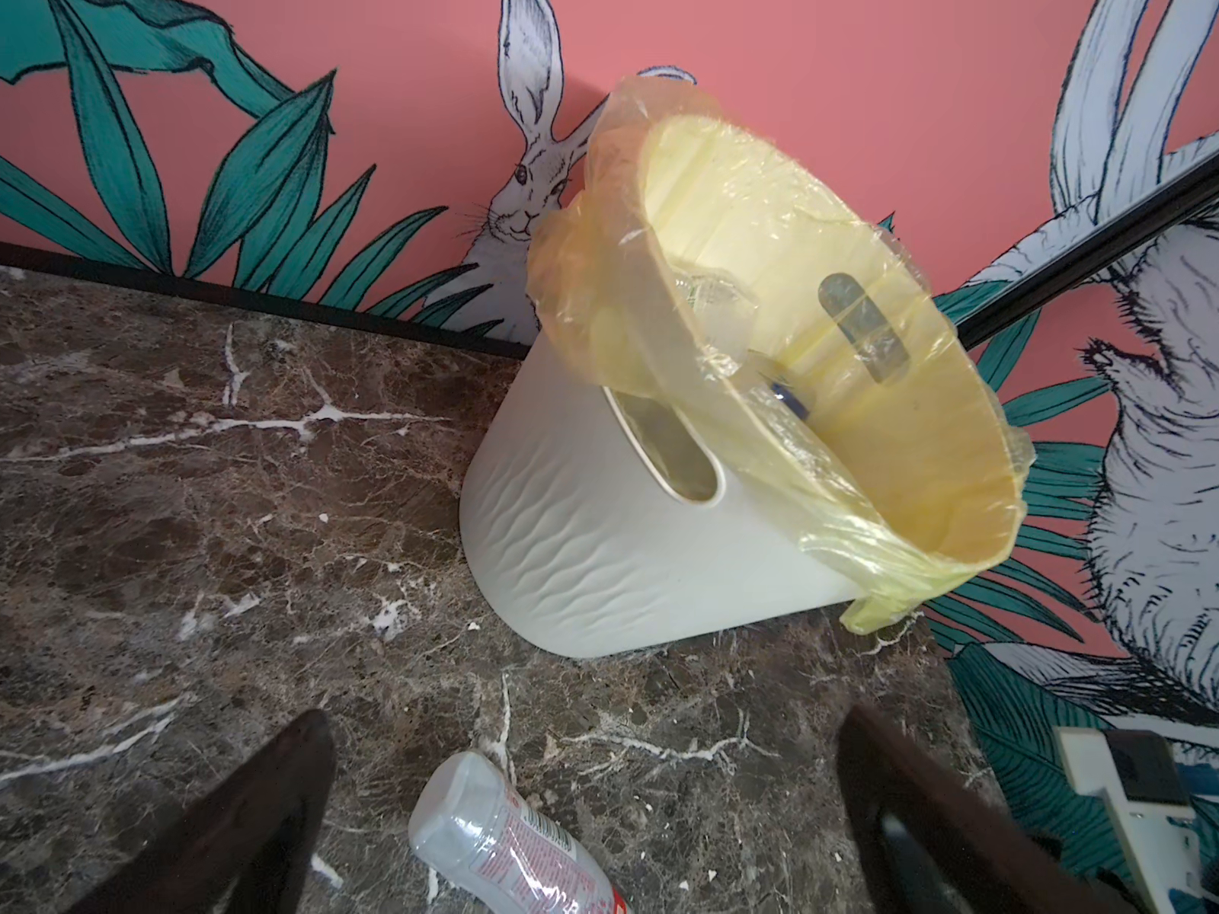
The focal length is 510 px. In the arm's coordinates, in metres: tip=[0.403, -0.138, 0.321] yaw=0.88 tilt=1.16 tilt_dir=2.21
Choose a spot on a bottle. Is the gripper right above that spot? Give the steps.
Bottle: at (492, 845)
Going straight down, the gripper lands at: (342, 806)
Error right in the image ≈ 0.076 m
Error up in the image ≈ -0.018 m
Image right, in the arm's axes = (cos(yaw), sin(yaw)) = (cos(0.88), sin(0.88)) = (0.637, 0.771)
Image up, in the arm's axes = (-sin(yaw), cos(yaw)) = (-0.771, 0.637)
Move = error right × image right + error up × image up = 0.076 × (0.637, 0.771) + (-0.018) × (-0.771, 0.637) = (0.062, 0.047) m
Target = tip + move = (0.403, -0.138) + (0.062, 0.047) = (0.465, -0.091) m
Length of the move = √(0.062² + 0.047²) = 0.078 m
Lined up (within 0.02 m)? 0.078 ≥ 0.02, so no
